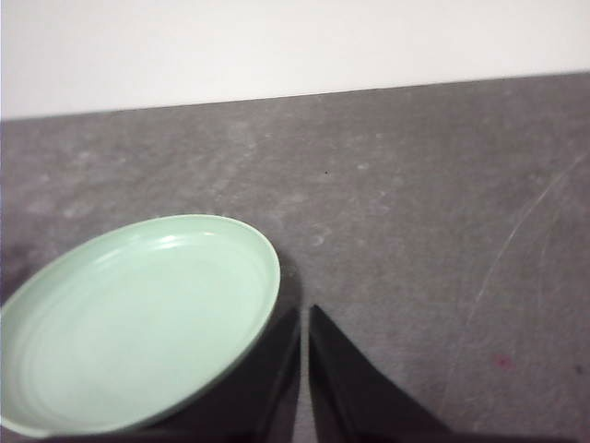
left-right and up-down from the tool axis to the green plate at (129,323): 12.6 cm left, 10.7 cm down
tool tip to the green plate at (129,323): 22.5 cm
